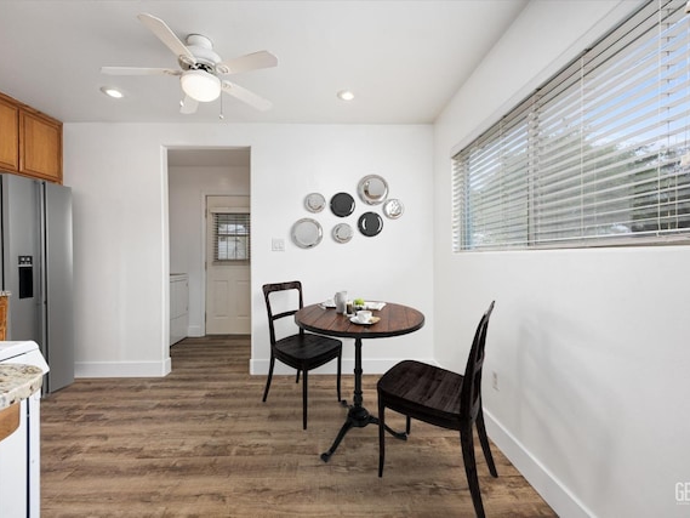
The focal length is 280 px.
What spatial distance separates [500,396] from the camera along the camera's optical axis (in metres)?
1.76

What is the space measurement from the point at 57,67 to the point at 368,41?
84.4 inches

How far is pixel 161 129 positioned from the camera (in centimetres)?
270

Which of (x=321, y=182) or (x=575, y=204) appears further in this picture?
(x=321, y=182)

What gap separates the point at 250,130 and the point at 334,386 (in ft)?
8.46

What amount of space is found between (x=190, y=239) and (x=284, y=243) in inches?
85.3

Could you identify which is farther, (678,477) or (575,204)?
(575,204)

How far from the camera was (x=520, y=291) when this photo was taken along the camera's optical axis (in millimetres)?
1590

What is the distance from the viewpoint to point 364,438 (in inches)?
72.0

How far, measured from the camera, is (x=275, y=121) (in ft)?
8.88

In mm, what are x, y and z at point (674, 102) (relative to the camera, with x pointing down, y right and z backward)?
(-501, 1052, -942)

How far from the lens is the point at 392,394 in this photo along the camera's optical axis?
1409 millimetres

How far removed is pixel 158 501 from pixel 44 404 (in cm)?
170

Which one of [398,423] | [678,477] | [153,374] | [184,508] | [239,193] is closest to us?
[678,477]

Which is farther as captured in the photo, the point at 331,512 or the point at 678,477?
the point at 331,512

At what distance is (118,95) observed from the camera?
220 centimetres

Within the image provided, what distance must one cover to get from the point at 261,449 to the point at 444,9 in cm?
270

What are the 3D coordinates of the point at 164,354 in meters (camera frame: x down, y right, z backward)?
(0.96, -1.82, -2.74)

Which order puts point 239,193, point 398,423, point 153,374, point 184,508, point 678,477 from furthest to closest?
point 239,193
point 153,374
point 398,423
point 184,508
point 678,477

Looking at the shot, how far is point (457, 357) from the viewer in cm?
234

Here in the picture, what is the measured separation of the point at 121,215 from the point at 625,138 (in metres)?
3.63

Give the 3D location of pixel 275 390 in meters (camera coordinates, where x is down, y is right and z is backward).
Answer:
(1.15, -0.62, -2.45)

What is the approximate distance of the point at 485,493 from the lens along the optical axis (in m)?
1.44
